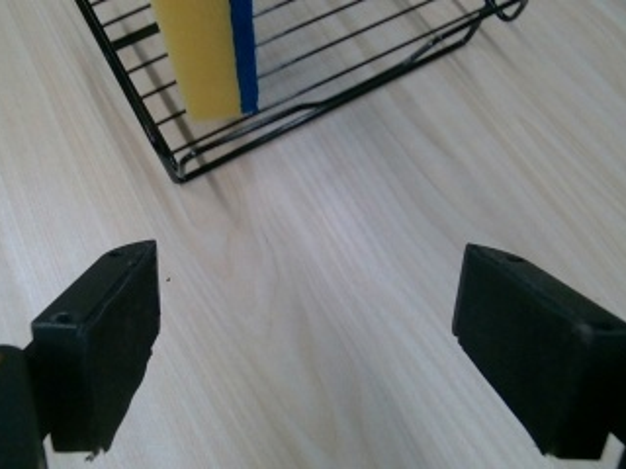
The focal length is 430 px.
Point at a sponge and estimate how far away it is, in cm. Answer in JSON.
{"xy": [206, 26], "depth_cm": 15.0}
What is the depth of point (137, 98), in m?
0.205
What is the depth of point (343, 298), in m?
0.215
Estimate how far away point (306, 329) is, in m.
0.209
